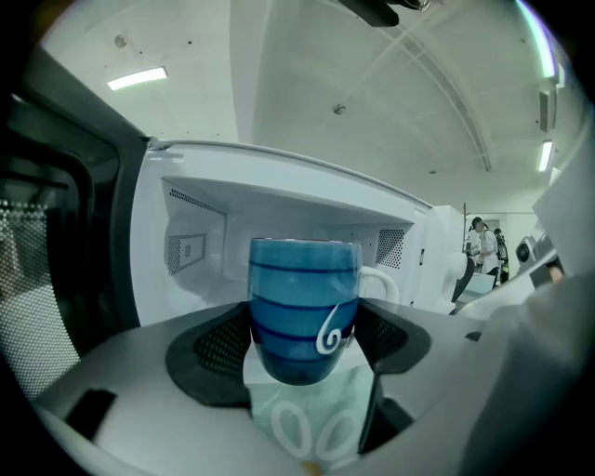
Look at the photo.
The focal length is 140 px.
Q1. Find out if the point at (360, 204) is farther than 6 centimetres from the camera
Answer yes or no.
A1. yes

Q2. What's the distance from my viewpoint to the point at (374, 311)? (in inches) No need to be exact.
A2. Depth: 3 inches.

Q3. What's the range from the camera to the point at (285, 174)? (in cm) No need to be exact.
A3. Close to 11 centimetres.

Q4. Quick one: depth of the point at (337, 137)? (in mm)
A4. Maybe 2804 millimetres.

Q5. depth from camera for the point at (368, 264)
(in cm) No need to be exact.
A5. I'd say 23 centimetres.

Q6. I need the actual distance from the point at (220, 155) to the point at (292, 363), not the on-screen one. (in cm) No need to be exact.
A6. Approximately 16 centimetres.

